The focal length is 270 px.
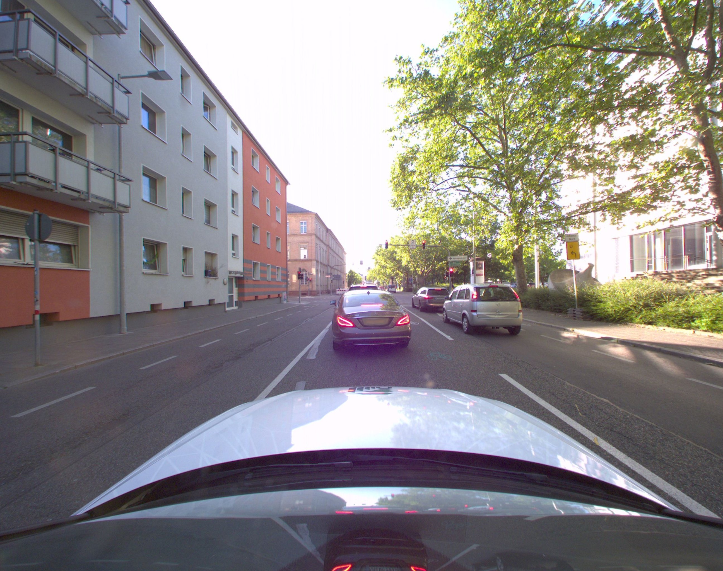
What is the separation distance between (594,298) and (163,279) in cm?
1750

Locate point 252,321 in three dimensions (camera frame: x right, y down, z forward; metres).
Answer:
(-5.54, 1.79, 13.17)

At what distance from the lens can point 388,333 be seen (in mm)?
5691

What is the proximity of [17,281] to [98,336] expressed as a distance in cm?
267

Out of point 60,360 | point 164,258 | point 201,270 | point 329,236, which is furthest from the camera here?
point 329,236

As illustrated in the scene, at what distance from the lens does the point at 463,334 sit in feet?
27.4

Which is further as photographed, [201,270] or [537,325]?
[201,270]

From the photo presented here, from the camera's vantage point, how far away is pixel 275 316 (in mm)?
15295

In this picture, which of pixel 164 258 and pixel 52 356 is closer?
pixel 52 356

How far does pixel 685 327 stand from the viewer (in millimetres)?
7616

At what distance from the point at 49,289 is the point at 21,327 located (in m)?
1.03

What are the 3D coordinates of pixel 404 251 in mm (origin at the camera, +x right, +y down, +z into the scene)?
(6624, -5570, 47428)

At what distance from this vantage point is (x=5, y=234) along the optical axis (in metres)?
6.55

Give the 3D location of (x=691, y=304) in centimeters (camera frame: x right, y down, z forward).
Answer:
(934, 57, 777)

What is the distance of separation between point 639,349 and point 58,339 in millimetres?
15077

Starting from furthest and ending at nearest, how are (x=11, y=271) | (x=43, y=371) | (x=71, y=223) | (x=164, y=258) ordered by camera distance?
(x=164, y=258) > (x=71, y=223) > (x=11, y=271) > (x=43, y=371)

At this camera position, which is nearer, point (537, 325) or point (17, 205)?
point (17, 205)

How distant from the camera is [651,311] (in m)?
8.62

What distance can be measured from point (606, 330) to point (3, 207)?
16349 millimetres

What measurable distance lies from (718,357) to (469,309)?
16.1ft

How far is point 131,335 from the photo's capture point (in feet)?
28.8

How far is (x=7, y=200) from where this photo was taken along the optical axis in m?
6.39

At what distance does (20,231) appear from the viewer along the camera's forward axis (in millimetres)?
6846
